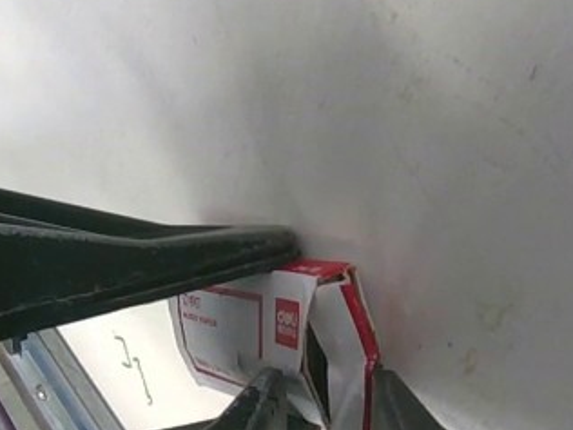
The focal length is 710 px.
| the box at (x=238, y=332) depth value | 0.165 metres |
| distance the box at (x=238, y=332) to the surface at (x=387, y=8) | 0.080 metres |
| sensor-to-surface at (x=555, y=225) distance | 0.108 metres |
